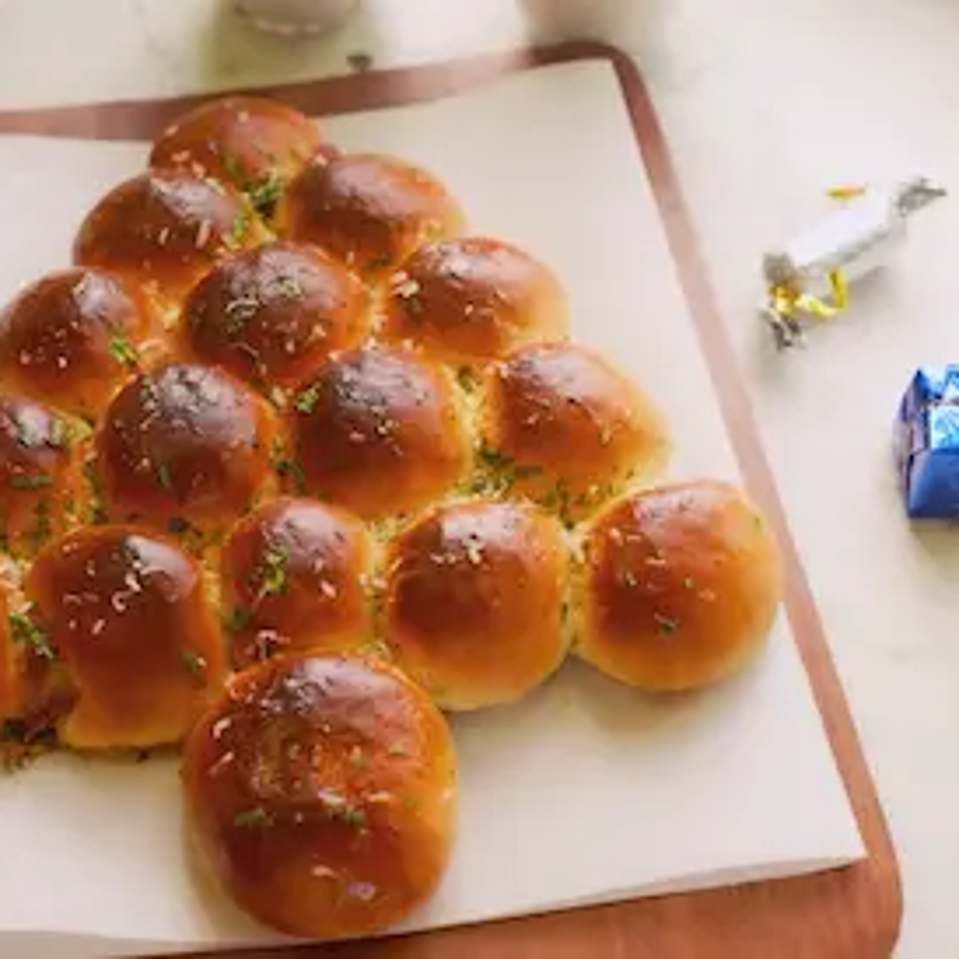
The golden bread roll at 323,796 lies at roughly 65 cm from the camera.
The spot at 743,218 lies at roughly 80 cm from the camera.
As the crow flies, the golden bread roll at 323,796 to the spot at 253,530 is 7 cm.
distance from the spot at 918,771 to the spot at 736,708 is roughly 4 cm
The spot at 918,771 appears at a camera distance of 69 cm.
